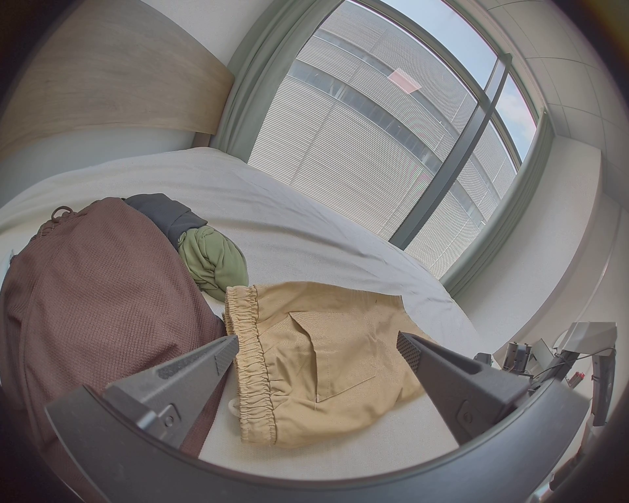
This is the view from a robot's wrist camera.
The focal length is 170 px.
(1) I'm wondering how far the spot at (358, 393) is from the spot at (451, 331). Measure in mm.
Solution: That's roughly 622mm.
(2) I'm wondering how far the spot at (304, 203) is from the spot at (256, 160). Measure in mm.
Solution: That's roughly 554mm.
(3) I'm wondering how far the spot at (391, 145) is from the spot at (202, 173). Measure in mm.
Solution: That's roughly 1224mm.
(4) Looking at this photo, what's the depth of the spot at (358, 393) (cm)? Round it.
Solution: The camera is 17cm from the spot at (358, 393).
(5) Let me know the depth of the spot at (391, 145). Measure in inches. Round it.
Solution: The camera is 42in from the spot at (391, 145).
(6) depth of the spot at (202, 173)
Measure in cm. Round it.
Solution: About 50cm from the camera.
